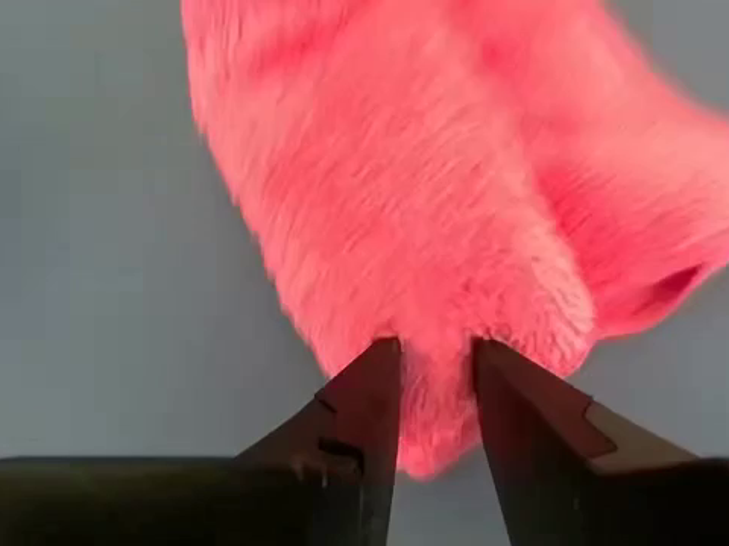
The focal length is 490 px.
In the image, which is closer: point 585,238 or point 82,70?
point 585,238

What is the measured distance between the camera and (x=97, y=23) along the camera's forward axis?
0.18 m

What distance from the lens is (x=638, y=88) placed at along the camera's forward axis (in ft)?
0.41

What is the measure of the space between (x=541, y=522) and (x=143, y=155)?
150mm

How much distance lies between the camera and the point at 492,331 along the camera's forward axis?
0.339 feet

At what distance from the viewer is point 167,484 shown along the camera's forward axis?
34 mm

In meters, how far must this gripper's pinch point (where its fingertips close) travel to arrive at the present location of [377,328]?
0.01

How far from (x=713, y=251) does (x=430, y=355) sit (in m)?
0.07

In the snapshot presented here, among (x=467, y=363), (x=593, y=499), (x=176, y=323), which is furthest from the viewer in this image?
(x=176, y=323)

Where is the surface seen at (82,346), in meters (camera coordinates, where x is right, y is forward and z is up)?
(-0.081, 0.145, -0.021)

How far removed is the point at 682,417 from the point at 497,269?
63 mm

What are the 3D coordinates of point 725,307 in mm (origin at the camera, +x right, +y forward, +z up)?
(93, 121, -9)

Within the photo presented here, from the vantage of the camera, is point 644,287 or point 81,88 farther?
point 81,88

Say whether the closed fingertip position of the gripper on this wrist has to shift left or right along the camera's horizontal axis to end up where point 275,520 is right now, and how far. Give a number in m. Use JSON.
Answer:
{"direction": "left", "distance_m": 0.022}

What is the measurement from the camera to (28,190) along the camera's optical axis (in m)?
0.16

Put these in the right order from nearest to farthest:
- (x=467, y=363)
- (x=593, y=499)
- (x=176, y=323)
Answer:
1. (x=593, y=499)
2. (x=467, y=363)
3. (x=176, y=323)

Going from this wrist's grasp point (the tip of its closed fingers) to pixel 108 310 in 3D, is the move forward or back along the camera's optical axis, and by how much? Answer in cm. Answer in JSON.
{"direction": "forward", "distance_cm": 3.8}

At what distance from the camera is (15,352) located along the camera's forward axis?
147 millimetres

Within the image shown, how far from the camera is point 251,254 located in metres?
0.14

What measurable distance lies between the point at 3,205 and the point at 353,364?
0.14 m

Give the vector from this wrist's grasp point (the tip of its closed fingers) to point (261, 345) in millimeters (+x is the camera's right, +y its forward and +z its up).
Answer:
(-44, 28, -1)

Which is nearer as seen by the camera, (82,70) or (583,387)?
(583,387)

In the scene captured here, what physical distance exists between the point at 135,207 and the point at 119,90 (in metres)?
0.04

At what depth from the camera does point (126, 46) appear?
0.17m

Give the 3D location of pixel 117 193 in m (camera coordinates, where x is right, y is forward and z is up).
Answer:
(-0.077, 0.157, 0.025)

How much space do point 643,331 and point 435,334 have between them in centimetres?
5.9

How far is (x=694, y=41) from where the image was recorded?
14.1 centimetres
